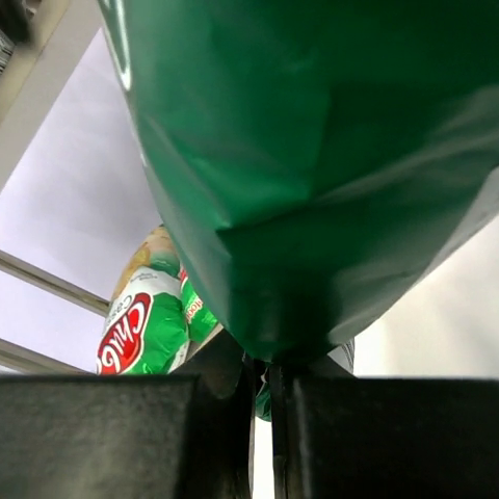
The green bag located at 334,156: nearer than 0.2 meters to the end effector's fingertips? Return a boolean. True
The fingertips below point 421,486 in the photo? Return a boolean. False
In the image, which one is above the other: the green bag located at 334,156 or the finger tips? The green bag located at 334,156
